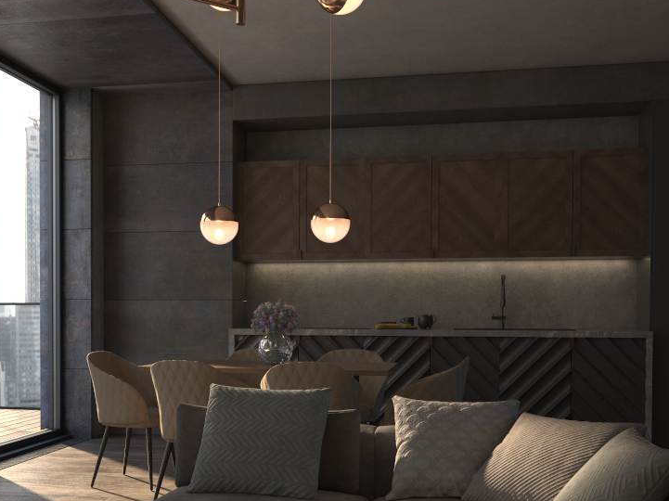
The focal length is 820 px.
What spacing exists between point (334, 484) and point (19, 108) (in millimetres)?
4521

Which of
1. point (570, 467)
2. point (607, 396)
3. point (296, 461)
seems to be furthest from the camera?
point (607, 396)

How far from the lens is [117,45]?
5.99 meters

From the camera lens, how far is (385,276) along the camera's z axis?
7.38 metres

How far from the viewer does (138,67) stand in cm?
650

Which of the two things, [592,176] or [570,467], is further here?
[592,176]

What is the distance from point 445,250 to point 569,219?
39.9 inches

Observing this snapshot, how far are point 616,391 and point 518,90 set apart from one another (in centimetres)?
252

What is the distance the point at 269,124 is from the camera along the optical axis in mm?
7379

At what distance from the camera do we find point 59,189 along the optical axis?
22.8 feet

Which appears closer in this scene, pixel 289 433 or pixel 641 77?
pixel 289 433

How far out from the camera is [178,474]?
3356 mm

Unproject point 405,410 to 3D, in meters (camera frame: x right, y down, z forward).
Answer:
(0.29, 0.65, 3.31)

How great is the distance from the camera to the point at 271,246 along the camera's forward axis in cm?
720

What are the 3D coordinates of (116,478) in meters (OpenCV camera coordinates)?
(-1.42, 1.48, 5.17)

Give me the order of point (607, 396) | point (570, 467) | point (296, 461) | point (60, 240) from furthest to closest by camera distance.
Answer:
point (60, 240) > point (607, 396) > point (296, 461) > point (570, 467)

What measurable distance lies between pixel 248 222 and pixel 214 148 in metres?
0.69

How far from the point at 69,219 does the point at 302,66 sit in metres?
2.36

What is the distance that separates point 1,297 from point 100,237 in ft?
4.38

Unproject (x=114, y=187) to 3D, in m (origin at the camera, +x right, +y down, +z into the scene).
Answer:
(-1.96, -0.56, 7.30)

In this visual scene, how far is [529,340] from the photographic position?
260 inches

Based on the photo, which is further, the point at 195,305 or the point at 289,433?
the point at 195,305

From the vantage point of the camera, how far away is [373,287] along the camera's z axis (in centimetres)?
739
